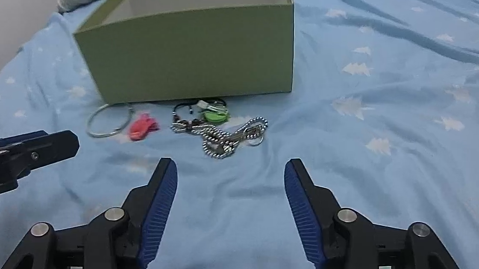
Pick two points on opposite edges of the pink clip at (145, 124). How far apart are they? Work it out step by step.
True size ≈ 3.6 cm
Opposite edges: (127, 135), (155, 118)
Apparent size = √((155 - 127)² + (135 - 118)²) = 33 px
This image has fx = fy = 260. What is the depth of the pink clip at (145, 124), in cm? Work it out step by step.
Distance = focal length × true size / apparent size = 260 × 3.6 / 33 = 28.4 cm
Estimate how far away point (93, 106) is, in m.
0.321
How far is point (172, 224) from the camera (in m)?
0.184
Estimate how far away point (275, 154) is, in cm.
22.9
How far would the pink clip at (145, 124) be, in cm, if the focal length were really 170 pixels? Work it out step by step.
Distance = focal length × true size / apparent size = 170 × 3.6 / 33 = 18.5 cm
